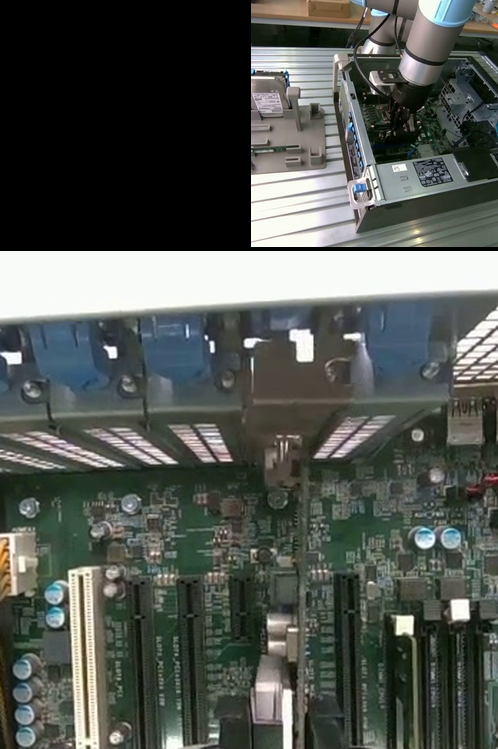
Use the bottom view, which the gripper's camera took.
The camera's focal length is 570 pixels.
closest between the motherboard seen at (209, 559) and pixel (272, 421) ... Pixel (272, 421).
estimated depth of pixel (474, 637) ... 21.1 centimetres.
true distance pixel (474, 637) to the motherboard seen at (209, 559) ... 10.5 centimetres.
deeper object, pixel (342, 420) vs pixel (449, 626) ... Pixel (449, 626).
